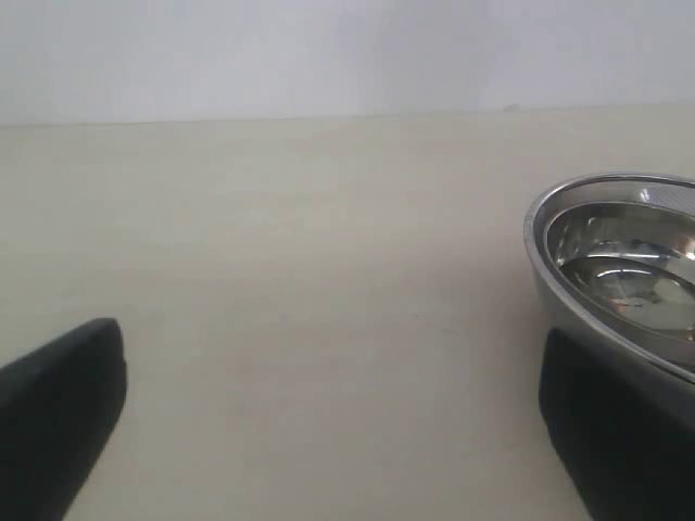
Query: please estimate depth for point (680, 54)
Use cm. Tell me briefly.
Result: In camera coordinates, point (680, 54) has a depth of 70.2cm.
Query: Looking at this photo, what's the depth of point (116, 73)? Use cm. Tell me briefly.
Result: Seen from the camera, point (116, 73) lies at a depth of 61.8cm.
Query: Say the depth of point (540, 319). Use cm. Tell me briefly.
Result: The estimated depth of point (540, 319) from the camera is 37.6cm.
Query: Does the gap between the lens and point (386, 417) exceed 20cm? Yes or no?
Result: Yes.
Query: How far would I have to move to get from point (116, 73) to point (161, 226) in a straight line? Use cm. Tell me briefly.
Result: The Euclidean distance from point (116, 73) to point (161, 226) measures 25.6cm.
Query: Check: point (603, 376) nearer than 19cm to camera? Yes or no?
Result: Yes.
